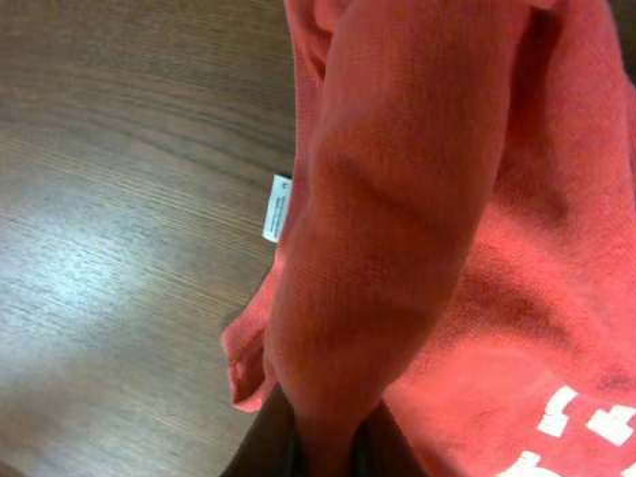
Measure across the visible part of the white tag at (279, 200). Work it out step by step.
True span ~ 3.3 cm
Opposite edges: (271, 240), (284, 177)
Span in the image = sqrt((284 - 271)**2 + (240 - 177)**2) = 64 px
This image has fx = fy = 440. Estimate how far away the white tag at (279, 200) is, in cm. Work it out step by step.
Depth = focal length * true span / span in the image = 440 * 3.3 / 64 = 22.7 cm
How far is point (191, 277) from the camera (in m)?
0.252
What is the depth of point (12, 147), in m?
0.265
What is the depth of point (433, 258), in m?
0.088
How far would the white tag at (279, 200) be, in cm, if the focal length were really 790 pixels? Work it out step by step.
Depth = focal length * true span / span in the image = 790 * 3.3 / 64 = 40.7 cm
